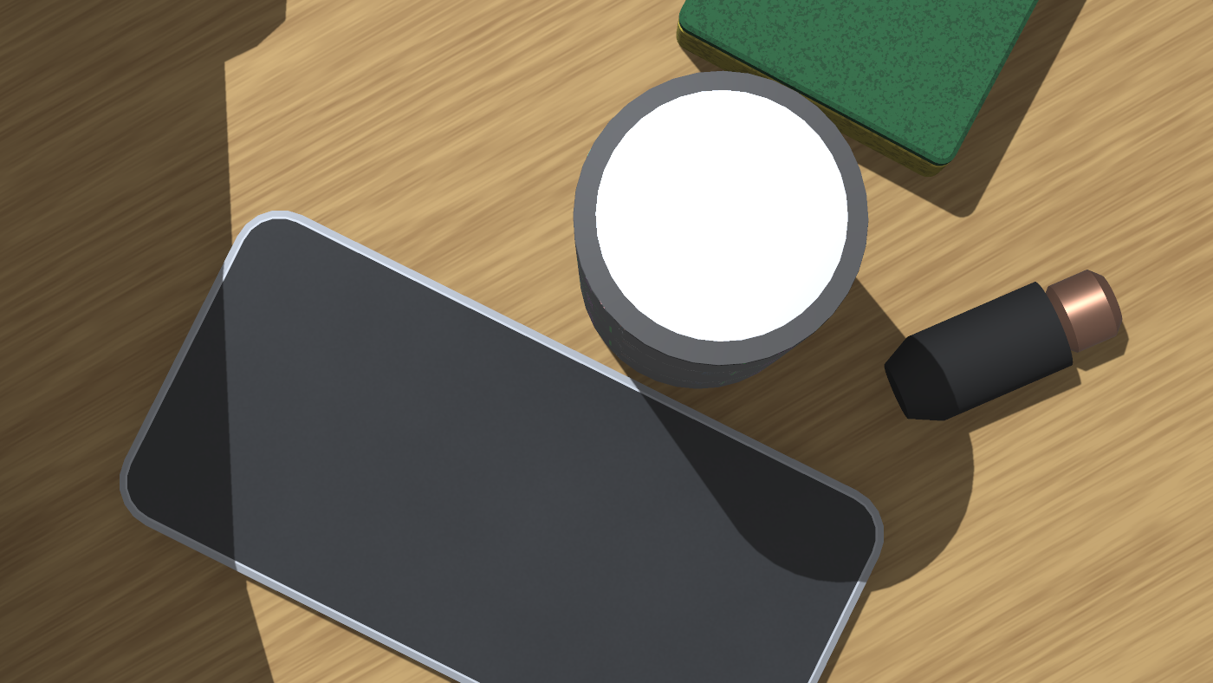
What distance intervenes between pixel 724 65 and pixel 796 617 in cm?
12.3

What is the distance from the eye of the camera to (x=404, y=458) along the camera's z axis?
644 mm

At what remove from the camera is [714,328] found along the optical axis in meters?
0.520

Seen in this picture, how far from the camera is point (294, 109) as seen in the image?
2.153ft

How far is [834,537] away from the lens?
0.643m

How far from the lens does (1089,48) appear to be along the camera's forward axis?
657mm

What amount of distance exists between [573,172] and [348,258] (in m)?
0.054

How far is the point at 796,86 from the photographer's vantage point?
627 mm

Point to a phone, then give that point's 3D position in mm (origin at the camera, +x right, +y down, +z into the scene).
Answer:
(483, 484), at (-27, 32, 644)

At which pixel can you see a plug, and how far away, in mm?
[1001, 346], 633 mm

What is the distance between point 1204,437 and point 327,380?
0.196m

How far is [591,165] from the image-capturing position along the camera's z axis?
0.524 metres

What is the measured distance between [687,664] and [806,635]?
27mm

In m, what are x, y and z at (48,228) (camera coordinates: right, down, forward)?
(-0.125, -0.025, 0.655)

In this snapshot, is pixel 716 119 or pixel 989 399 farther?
pixel 989 399

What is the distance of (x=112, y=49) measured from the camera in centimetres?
65.7

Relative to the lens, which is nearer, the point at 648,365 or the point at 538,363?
the point at 648,365

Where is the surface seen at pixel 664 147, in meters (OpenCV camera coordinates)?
(0.010, -0.035, 0.521)
